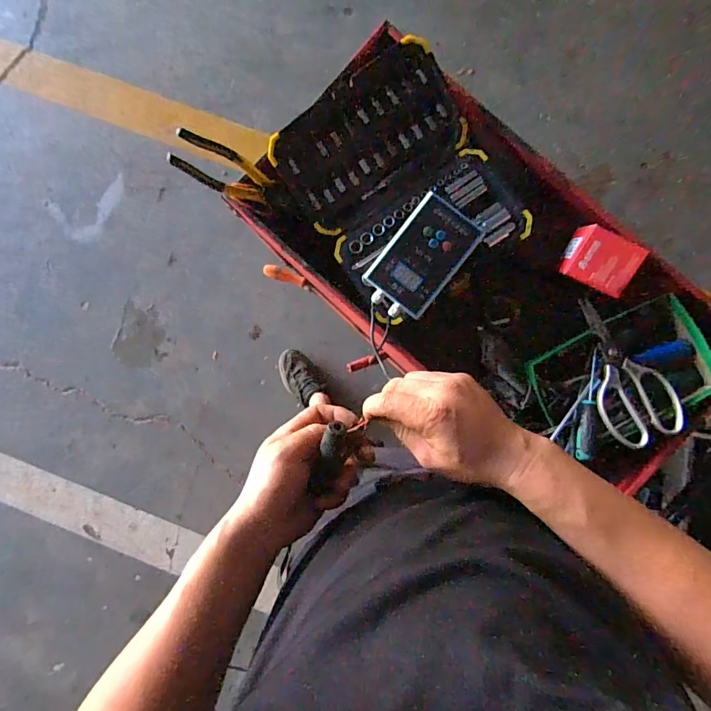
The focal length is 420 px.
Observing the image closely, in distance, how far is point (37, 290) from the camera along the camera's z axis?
137.6 cm

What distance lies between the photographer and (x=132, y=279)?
136.6 cm

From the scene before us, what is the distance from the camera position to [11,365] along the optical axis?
1392mm

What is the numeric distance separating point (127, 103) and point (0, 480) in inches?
52.09

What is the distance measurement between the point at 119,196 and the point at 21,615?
1407 mm

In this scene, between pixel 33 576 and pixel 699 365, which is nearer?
pixel 699 365

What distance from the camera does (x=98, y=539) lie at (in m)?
1.338

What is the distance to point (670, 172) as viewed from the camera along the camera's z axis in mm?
1215

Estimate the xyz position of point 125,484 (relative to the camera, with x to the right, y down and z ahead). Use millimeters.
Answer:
(-749, 419, 1357)

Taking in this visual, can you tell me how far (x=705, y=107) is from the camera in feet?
3.521

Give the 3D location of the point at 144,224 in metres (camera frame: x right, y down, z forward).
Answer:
(-0.692, -0.430, 1.367)

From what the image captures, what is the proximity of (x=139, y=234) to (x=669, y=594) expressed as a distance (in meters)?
1.532

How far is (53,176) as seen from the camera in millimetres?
1367

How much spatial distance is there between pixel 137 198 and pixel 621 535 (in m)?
1.538

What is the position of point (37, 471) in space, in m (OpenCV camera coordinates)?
(-1.051, 0.383, 1.378)

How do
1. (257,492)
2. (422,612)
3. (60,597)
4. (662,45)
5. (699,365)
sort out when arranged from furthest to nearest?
(60,597)
(662,45)
(699,365)
(257,492)
(422,612)

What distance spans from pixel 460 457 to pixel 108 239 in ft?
4.736

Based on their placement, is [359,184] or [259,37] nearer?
[359,184]

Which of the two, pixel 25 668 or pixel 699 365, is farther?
pixel 25 668

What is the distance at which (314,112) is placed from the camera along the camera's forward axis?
0.574 m

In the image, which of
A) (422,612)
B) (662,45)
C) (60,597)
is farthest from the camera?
(60,597)

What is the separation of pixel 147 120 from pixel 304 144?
1.142 metres

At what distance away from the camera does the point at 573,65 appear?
1296 mm
